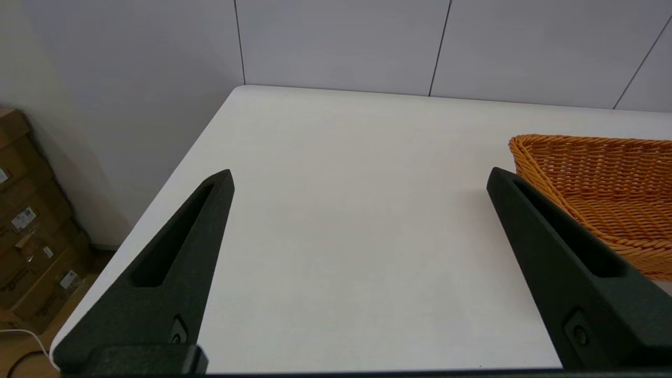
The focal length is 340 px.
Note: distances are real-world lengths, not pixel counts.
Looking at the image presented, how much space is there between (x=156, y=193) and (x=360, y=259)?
873 mm

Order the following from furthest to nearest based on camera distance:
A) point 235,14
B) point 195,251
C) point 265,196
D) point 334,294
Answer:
point 235,14, point 265,196, point 334,294, point 195,251

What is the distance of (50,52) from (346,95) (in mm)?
687

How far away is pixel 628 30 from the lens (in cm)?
65.9

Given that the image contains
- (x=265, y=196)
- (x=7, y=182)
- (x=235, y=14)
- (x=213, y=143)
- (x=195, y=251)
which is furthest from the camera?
(x=7, y=182)

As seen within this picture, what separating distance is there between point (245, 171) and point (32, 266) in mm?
1004

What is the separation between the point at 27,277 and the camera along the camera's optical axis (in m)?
1.015

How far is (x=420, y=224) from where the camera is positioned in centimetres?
42.8

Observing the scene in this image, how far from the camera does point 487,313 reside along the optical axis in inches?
13.25

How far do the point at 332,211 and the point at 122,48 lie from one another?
0.648 m

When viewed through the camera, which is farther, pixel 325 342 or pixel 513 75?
pixel 513 75

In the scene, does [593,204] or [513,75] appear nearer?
[593,204]

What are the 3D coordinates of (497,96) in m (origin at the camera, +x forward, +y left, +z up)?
(0.750, -0.348, 0.217)

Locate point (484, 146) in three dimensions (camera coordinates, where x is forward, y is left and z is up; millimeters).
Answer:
(595, -252, 83)

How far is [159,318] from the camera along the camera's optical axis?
0.068m

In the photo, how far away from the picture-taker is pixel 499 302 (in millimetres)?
348

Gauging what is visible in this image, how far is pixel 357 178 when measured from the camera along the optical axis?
493 millimetres

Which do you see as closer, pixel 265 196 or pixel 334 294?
pixel 334 294

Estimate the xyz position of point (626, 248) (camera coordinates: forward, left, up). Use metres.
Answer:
(0.289, -0.245, -0.047)

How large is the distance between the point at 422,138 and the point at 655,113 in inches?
24.30

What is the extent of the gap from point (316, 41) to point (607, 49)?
59.0 cm

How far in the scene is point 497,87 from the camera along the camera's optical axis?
2.421ft

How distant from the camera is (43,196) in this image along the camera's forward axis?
1023 mm
